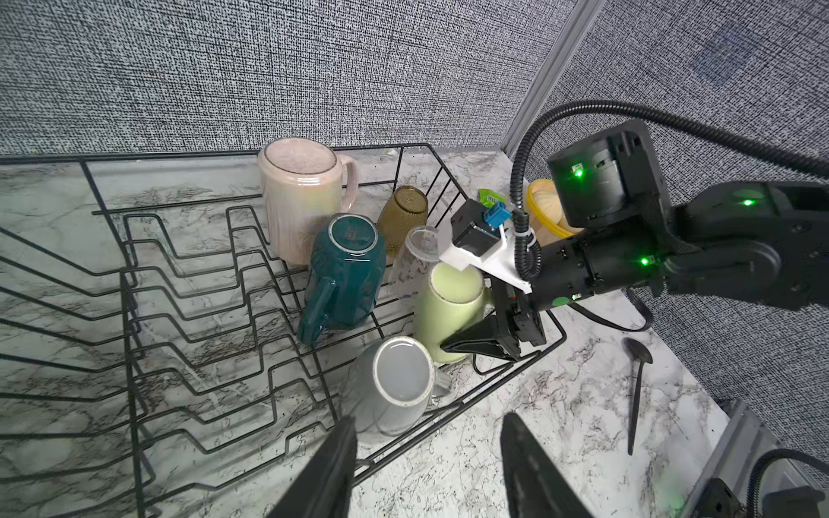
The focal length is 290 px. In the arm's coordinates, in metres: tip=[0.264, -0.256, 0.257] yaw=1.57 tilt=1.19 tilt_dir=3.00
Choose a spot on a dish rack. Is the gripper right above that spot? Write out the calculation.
Dish rack: pixel (200, 402)
Going straight down, the gripper lands at: (335, 487)
Offset right in the picture ≈ -0.137 m
Offset up in the picture ≈ 0.058 m
Picture right, in the arm's axes = (cos(yaw), sin(yaw)) = (cos(1.57), sin(1.57)) = (0.001, 1.000)
Picture up, in the arm's axes = (-sin(yaw), cos(yaw)) = (-1.000, 0.001)
Move = offset right × picture right + offset up × picture up = -0.137 × (0.001, 1.000) + 0.058 × (-1.000, 0.001) = (-0.058, -0.137) m
Goal = tip + move = (0.264, -0.256) + (-0.058, -0.137) = (0.206, -0.393) m
Distance to move = √((-0.058)² + (-0.137)²) = 0.149 m
Lined up (within 0.02 m)? 0.149 ≥ 0.02, so no
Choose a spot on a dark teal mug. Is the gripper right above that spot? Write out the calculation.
Dark teal mug: pixel (346, 268)
Going straight down, the gripper lands at: (335, 487)
Offset right in the picture ≈ -0.032 m, after correcting for the viewing angle (in raw pixels, the point is right of the landing spot)
Offset up in the picture ≈ 0.141 m
Picture right, in the arm's axes = (cos(yaw), sin(yaw)) = (cos(1.57), sin(1.57)) = (0.001, 1.000)
Picture up, in the arm's axes = (-sin(yaw), cos(yaw)) = (-1.000, 0.001)
Move = offset right × picture right + offset up × picture up = -0.032 × (0.001, 1.000) + 0.141 × (-1.000, 0.001) = (-0.141, -0.032) m
Goal = tip + move = (0.264, -0.256) + (-0.141, -0.032) = (0.123, -0.288) m
Distance to move = √((-0.141)² + (-0.032)²) = 0.145 m
Lined up (within 0.02 m)? 0.145 ≥ 0.02, so no
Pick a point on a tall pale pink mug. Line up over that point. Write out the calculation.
Tall pale pink mug: pixel (300, 166)
Going straight down, the gripper lands at: (335, 487)
Offset right in the picture ≈ -0.097 m
Offset up in the picture ≈ 0.237 m
Picture right, in the arm's axes = (cos(yaw), sin(yaw)) = (cos(1.57), sin(1.57)) = (0.001, 1.000)
Picture up, in the arm's axes = (-sin(yaw), cos(yaw)) = (-1.000, 0.001)
Move = offset right × picture right + offset up × picture up = -0.097 × (0.001, 1.000) + 0.237 × (-1.000, 0.001) = (-0.237, -0.097) m
Goal = tip + move = (0.264, -0.256) + (-0.237, -0.097) = (0.027, -0.353) m
Distance to move = √((-0.237)² + (-0.097)²) = 0.256 m
Lined up before moving (within 0.02 m)? 0.256 ≥ 0.02, so no
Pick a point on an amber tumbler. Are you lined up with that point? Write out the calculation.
Amber tumbler: pixel (404, 213)
Going straight down, the gripper lands at: (335, 487)
Offset right in the picture ≈ 0.025 m
Offset up in the picture ≈ 0.262 m
Picture right, in the arm's axes = (cos(yaw), sin(yaw)) = (cos(1.57), sin(1.57)) = (0.001, 1.000)
Picture up, in the arm's axes = (-sin(yaw), cos(yaw)) = (-1.000, 0.001)
Move = offset right × picture right + offset up × picture up = 0.025 × (0.001, 1.000) + 0.262 × (-1.000, 0.001) = (-0.262, 0.025) m
Goal = tip + move = (0.264, -0.256) + (-0.262, 0.025) = (0.002, -0.231) m
Distance to move = √((-0.262)² + 0.025²) = 0.263 m
Lined up (within 0.02 m)? 0.263 ≥ 0.02, so no
